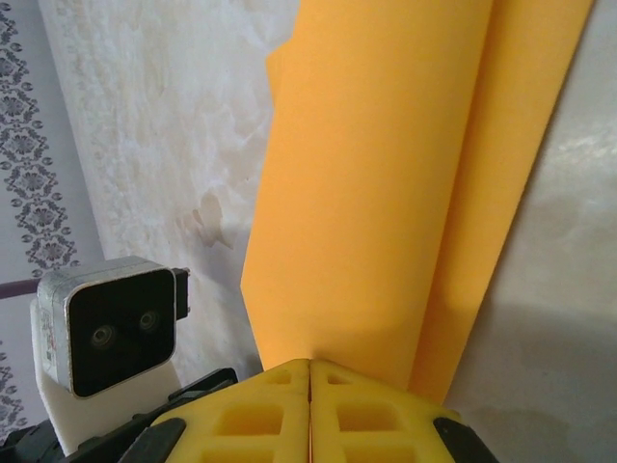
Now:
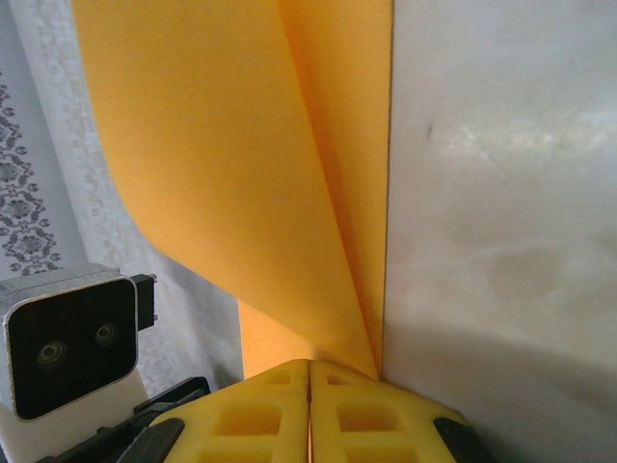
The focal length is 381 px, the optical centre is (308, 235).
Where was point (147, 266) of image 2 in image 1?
[178, 262]
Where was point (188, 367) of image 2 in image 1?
[215, 359]
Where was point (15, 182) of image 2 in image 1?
[40, 190]
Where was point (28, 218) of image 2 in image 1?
[51, 226]
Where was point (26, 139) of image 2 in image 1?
[52, 150]
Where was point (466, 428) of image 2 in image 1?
on the gripper
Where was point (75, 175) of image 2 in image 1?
[101, 183]
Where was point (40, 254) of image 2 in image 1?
[60, 261]
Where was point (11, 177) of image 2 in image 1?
[36, 187]
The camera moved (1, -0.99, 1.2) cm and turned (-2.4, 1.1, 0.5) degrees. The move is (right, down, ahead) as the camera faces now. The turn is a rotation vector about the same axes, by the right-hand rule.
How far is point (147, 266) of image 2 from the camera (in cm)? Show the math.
In image 1: (178, 262)
Lens distortion: small
With the camera's turn undone = (178, 262) rotated by (2.4, -1.1, -0.5) degrees = (170, 247)
Parallax in x = 170 − 147 = 23 px
Pixels from centre = 170 − 308 = -138 px
Depth = (focal length × move right − pixels from centre × move ahead) ÷ parallax = (381 × 1 − (-138) × 1.2) ÷ 23 = (381 − (-165.6)) ÷ 23 = 546.6 ÷ 23 = 23.8 cm
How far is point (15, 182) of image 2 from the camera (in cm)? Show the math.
In image 1: (40, 190)
Lens distortion: small
With the camera's turn undone = (40, 190) rotated by (2.4, -1.1, -0.5) degrees = (27, 175)
Parallax in x = 27 − 15 = 12 px
Pixels from centre = 27 − 308 = -281 px
Depth = (focal length × move right − pixels from centre × move ahead) ÷ parallax = (381 × 1 − (-281) × 1.2) ÷ 12 = (381 − (-337.2)) ÷ 12 = 718.2 ÷ 12 = 59.9 cm
